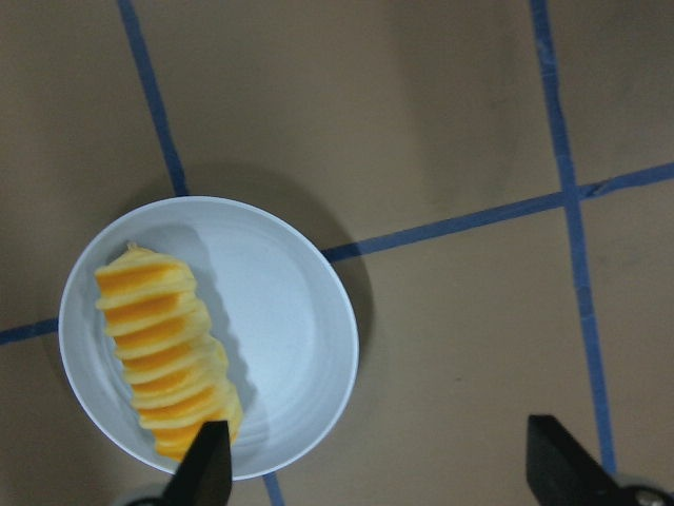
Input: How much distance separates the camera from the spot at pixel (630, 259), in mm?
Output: 320
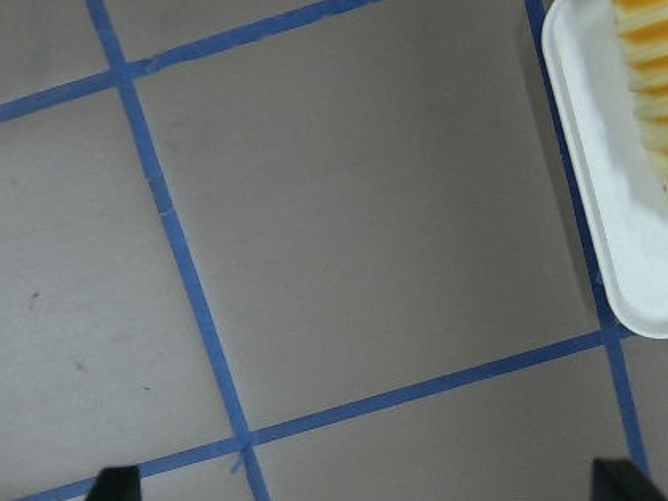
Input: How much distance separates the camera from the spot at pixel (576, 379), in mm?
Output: 473
